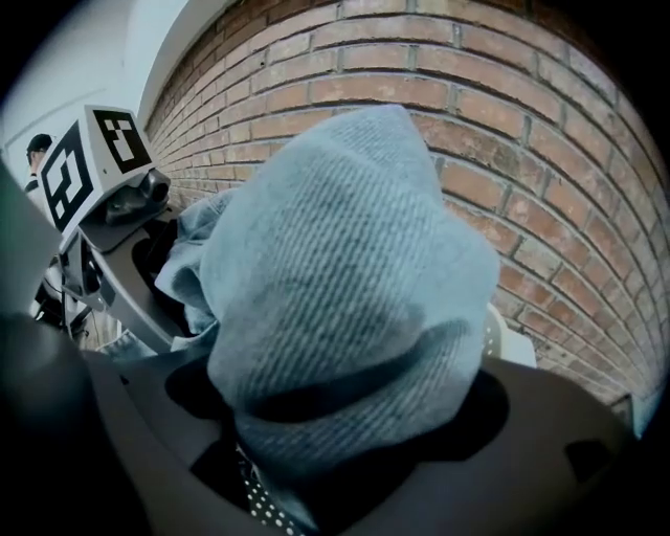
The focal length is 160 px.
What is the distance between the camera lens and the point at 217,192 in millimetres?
528

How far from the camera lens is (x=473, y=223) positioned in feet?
0.652

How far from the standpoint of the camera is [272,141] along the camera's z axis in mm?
295

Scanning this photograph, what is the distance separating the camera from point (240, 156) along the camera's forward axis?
0.365 m

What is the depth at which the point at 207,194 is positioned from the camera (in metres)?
0.581

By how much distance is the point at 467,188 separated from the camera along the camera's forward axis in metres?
0.179

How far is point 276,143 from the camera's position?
0.294 m
